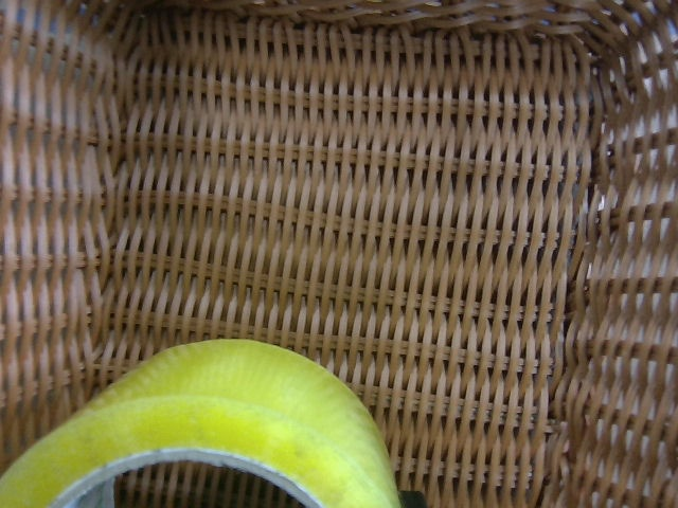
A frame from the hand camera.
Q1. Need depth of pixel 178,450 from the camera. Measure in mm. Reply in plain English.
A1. The camera is 104 millimetres from pixel 178,450.

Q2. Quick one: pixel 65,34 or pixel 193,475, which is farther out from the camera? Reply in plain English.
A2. That's pixel 193,475.

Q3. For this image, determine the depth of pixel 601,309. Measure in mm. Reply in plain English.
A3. I'd estimate 171 millimetres.

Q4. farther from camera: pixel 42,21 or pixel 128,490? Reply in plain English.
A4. I'd go with pixel 128,490.

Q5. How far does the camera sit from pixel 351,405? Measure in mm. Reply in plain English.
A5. Close to 138 millimetres.

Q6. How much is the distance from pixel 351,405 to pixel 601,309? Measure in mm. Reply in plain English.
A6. My estimate is 97 millimetres.

